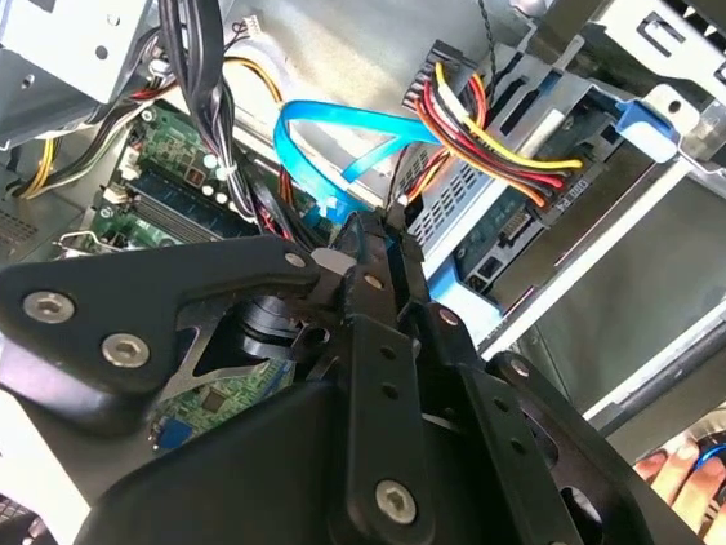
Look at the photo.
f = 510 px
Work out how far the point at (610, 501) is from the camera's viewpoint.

0.092 metres

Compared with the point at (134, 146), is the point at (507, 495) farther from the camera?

no

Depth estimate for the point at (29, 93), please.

0.172 metres

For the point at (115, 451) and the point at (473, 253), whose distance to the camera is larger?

the point at (473, 253)

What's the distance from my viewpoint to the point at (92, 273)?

0.077 metres

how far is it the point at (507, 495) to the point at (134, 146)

0.293 metres

